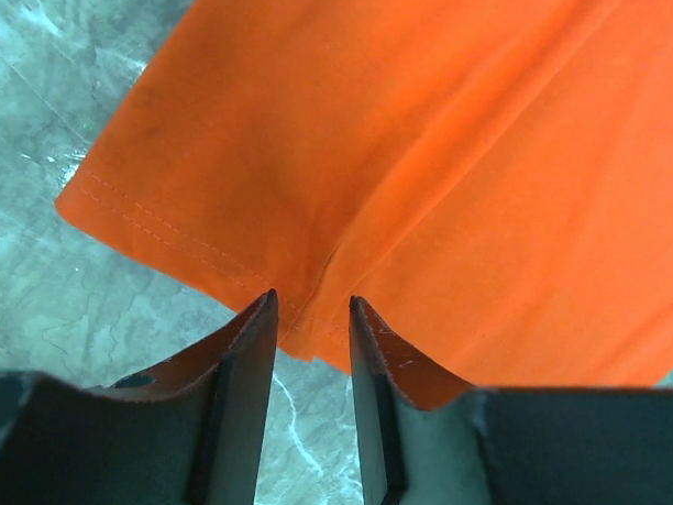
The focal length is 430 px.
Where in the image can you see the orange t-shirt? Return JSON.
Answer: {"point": [419, 153]}
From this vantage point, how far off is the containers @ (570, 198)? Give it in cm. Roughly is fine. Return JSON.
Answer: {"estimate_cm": null}
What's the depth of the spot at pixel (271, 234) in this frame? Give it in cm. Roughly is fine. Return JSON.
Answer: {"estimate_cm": 17}
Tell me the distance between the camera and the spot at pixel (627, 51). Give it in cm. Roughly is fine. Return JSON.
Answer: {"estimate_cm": 18}
